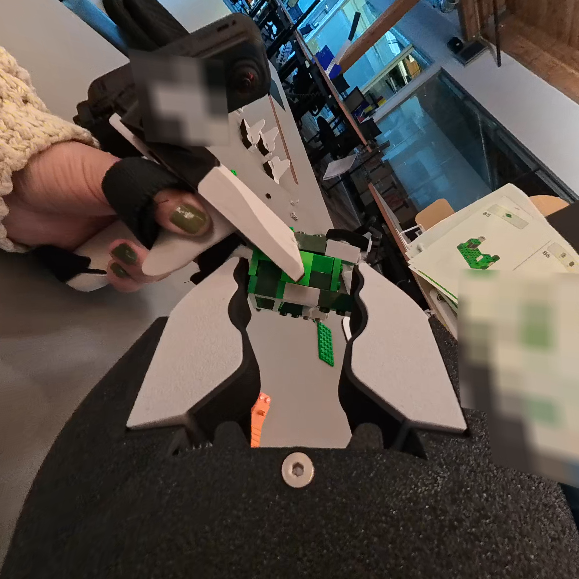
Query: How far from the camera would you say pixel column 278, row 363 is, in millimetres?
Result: 308 millimetres.
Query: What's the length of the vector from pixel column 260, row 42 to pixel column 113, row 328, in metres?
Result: My estimate is 0.209 metres.
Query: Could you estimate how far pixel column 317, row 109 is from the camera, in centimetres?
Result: Pixel column 317, row 109 sits about 395.0 centimetres away.
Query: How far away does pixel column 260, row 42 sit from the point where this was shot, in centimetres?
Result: 16.1 centimetres, roughly.
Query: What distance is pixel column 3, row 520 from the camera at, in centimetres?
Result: It's 12.5 centimetres away.
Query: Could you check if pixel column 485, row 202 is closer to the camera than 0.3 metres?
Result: No
